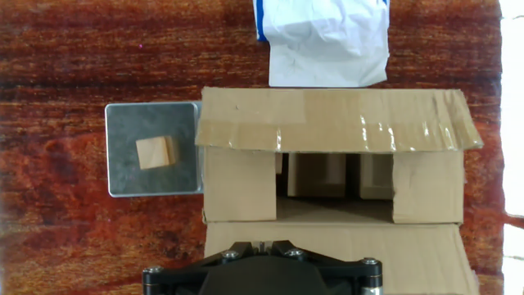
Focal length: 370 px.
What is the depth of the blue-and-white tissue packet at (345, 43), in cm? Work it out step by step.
Physical span ≈ 13.0 cm
Edges: (270, 43), (387, 43)
Span in pixels = 387 − 270 = 117 px
Depth = focal length × physical span / span in pixels = 370 × 13.0 / 117 = 41.1 cm
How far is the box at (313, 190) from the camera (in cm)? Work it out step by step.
Physical span ≈ 21.1 cm
Edges: (205, 189), (463, 192)
Span in pixels = √((463 − 205)² + (192 − 189)²) = 258 px
Depth = focal length × physical span / span in pixels = 370 × 21.1 / 258 = 30.3 cm
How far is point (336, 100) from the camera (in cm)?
29.7
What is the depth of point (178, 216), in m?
0.44
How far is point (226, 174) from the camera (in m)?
0.30
